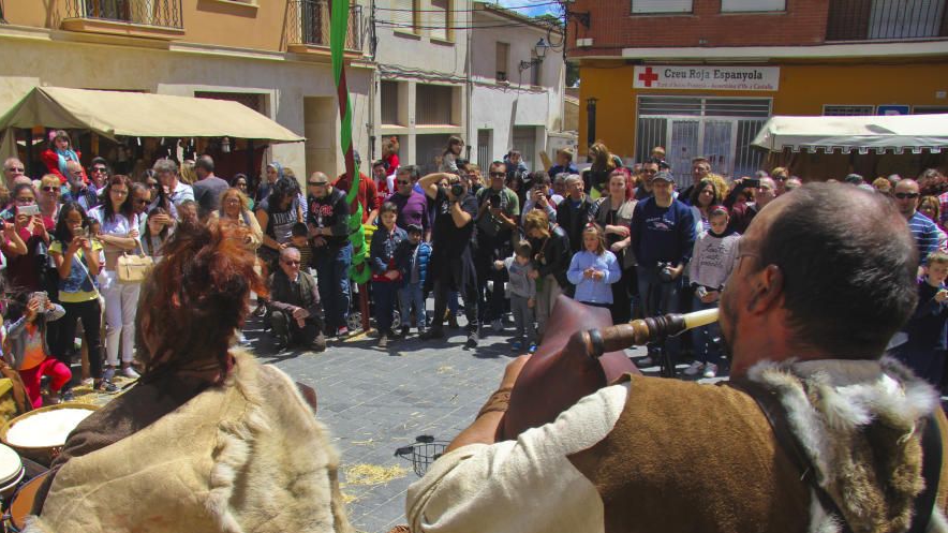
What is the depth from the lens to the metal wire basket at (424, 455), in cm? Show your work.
Edge pixels: (447, 440), (415, 474)
True size across the view ≈ 32.2 cm
Apparent size = √((447 − 415)² + (474 − 440)²) = 47 px
Focal length ≈ 820 px
Depth = focal length × true size ÷ apparent size = 820 × 32.2 ÷ 47 = 561.8 cm
